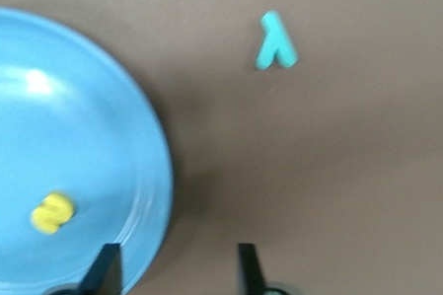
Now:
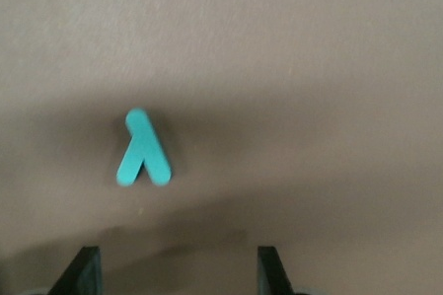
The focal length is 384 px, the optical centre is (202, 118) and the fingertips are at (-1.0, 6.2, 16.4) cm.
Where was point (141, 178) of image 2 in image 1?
[273, 63]
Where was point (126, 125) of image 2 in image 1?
[261, 24]
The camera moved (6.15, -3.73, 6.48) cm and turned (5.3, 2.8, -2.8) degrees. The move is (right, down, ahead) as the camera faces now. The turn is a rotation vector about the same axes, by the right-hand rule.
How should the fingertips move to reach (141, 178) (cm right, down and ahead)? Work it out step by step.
In image 1: (273, 63)
Lens distortion: small
Corrected for the turn = (273, 63) rotated by (-5.3, -2.8, 2.8) degrees = (255, 102)
Shift in x = 255 - 141 = 114 px
Pixels from centre = 255 - 202 = 53 px
Depth = (focal length * move right - pixels from centre * move ahead) / shift = (384 * 6.15 - 53 * 6.48) / 114 = (2361.6 - 343.44) / 114 = 2018.16 / 114 = 17.7 cm
Right of the camera = (x - centre x) * depth / focal length = (141 - 202) * 17.7 / 384 = -2.8 cm
Down from the camera = (y - centre y) * depth / focal length = (178 - 118) * 17.7 / 384 = 2.8 cm
From the fingertips = (right, down, depth) - fingertips = (-2.8, 2.8, 17.7) - (-1.0, 6.2, 16.4) = (-1.8, -3.4, 1.3) cm
Between the fingers? no
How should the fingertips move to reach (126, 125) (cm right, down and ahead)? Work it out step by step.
In image 1: (261, 24)
Lens distortion: small
Corrected for the turn = (261, 24) rotated by (-5.3, -2.8, 2.8) degrees = (245, 64)
Shift in x = 245 - 126 = 119 px
Pixels from centre = 245 - 202 = 43 px
Depth = (focal length * move right - pixels from centre * move ahead) / shift = (384 * 6.15 - 43 * 6.48) / 119 = (2361.6 - 278.64) / 119 = 2082.96 / 119 = 17.5 cm
Right of the camera = (x - centre x) * depth / focal length = (126 - 202) * 17.5 / 384 = -3.5 cm
Down from the camera = (y - centre y) * depth / focal length = (125 - 118) * 17.5 / 384 = 0.3 cm
From the fingertips = (right, down, depth) - fingertips = (-3.5, 0.3, 17.5) - (-1.0, 6.2, 16.4) = (-2.5, -5.9, 1.1) cm
Between the fingers? no
